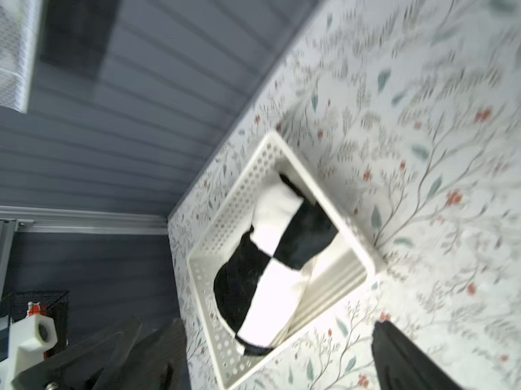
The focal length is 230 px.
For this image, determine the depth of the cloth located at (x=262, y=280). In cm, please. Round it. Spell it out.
Thirty-two centimetres

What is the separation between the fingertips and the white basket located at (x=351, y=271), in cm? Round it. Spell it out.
Twenty-eight centimetres

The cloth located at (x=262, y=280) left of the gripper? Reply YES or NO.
YES

